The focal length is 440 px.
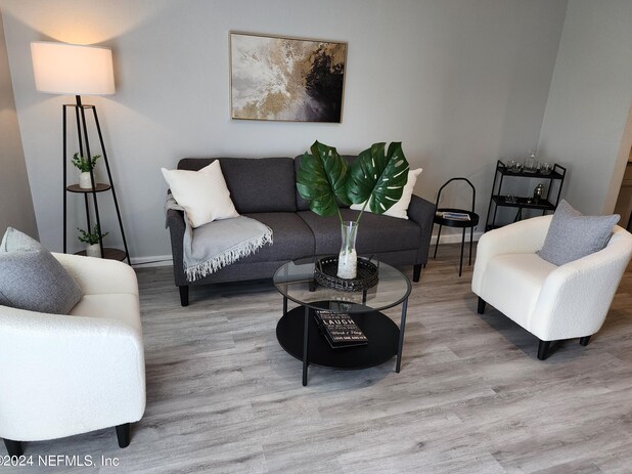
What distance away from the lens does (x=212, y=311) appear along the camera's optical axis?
2887 mm

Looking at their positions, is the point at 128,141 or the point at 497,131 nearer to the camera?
the point at 128,141

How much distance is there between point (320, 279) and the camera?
2.27 meters

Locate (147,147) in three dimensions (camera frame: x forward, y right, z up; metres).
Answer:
(3.35, -1.27, 0.67)

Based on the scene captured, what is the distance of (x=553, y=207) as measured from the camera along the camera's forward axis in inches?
150

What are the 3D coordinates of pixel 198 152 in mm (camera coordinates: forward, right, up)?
(3486, -923, 669)

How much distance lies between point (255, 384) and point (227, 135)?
2.06m

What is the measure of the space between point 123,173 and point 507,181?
11.6 ft

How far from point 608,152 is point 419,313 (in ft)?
7.53

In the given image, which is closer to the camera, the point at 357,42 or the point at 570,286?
the point at 570,286

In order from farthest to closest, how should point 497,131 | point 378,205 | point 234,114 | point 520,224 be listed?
point 497,131, point 234,114, point 520,224, point 378,205

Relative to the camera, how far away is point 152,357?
93.9 inches

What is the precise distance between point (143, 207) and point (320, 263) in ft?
5.86

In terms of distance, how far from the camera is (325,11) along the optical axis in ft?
11.3

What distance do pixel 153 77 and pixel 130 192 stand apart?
880mm

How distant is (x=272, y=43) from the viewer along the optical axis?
337 cm

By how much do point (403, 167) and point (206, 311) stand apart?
1584 millimetres

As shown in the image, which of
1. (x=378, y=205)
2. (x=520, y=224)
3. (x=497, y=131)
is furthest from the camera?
(x=497, y=131)

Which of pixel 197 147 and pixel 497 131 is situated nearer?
pixel 197 147

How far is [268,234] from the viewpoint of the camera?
116 inches

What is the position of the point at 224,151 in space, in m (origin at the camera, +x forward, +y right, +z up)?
(3.55, -0.74, 0.69)

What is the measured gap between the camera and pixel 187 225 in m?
2.84

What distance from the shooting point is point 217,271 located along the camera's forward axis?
2.91 metres
